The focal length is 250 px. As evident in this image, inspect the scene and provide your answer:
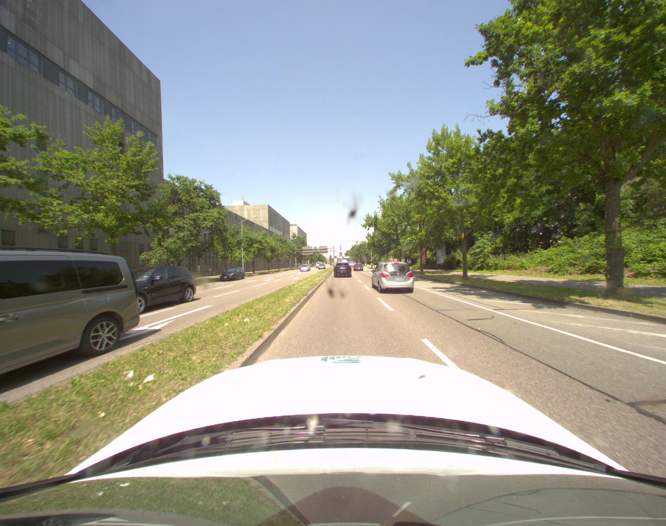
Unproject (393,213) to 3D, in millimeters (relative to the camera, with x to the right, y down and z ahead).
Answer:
(6253, -5371, 27972)

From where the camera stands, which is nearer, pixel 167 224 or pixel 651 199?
pixel 651 199

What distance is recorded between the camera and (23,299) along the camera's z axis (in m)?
3.30

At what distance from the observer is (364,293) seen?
1242 cm

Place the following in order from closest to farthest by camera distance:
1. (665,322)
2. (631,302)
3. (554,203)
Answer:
1. (665,322)
2. (631,302)
3. (554,203)

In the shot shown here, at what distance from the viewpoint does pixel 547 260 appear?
1937cm

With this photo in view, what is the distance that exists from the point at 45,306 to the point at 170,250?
949 inches

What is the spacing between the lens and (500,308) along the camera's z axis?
26.3 feet

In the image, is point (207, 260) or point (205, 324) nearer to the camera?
point (205, 324)

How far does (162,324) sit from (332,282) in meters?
14.4

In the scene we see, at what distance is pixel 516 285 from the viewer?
13.6 metres

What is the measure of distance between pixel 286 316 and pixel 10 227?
82.9 ft

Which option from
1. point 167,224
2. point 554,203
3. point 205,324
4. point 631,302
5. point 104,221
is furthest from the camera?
point 554,203

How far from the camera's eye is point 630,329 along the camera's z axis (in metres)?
5.35

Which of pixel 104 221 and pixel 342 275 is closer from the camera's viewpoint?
pixel 104 221

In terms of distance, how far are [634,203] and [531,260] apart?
6791mm

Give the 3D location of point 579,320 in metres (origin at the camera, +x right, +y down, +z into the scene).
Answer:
(6.04, 1.46, 6.22)

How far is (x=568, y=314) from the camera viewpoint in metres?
6.92

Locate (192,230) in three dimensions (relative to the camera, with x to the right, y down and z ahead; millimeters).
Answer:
(-14896, -3140, 25626)

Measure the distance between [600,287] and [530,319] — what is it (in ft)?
15.6

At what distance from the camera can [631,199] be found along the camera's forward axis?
19.1 meters

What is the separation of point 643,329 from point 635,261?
12.8 metres

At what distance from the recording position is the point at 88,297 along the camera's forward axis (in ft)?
13.9
